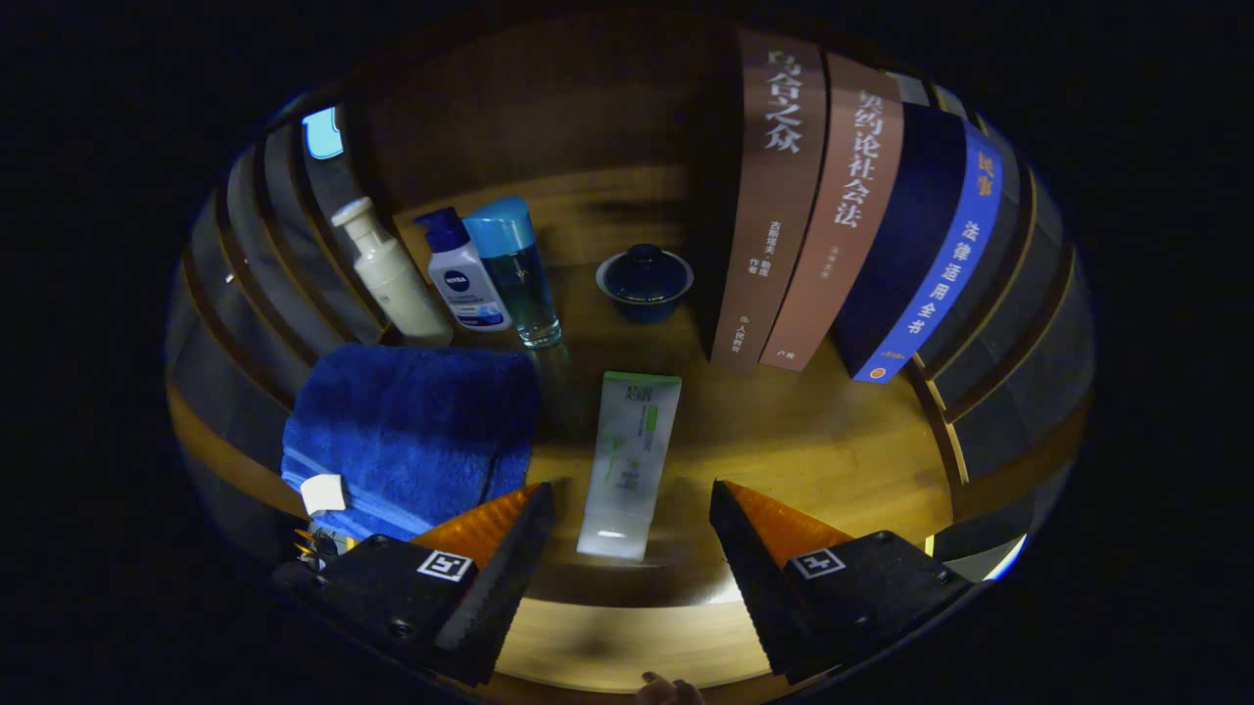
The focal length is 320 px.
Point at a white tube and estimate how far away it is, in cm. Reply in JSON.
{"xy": [638, 395], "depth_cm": 22.5}
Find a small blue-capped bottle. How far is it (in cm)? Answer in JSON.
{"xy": [498, 223], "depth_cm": 15.7}
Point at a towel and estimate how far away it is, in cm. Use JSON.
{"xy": [411, 422], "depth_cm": 14.7}
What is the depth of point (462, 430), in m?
0.151
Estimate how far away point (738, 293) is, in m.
0.171
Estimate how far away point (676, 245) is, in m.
0.312
